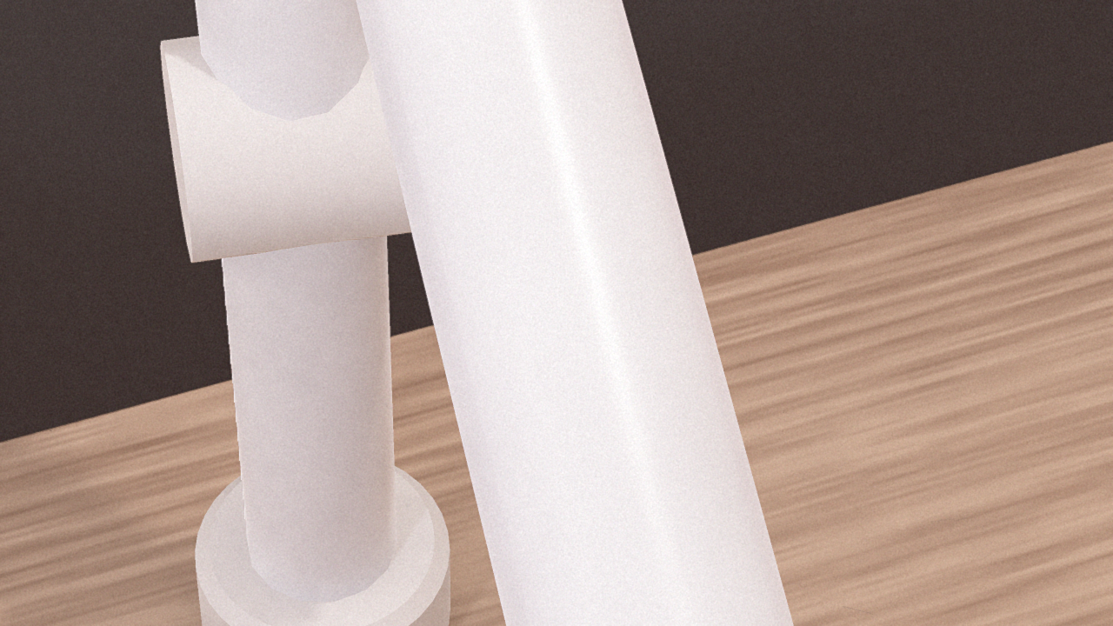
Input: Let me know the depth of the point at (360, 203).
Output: 79.5 centimeters.
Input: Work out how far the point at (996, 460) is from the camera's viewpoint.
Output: About 99.9 centimeters from the camera.
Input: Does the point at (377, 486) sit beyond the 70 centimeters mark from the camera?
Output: Yes
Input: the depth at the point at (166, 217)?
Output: Roughly 147.0 centimeters from the viewpoint.
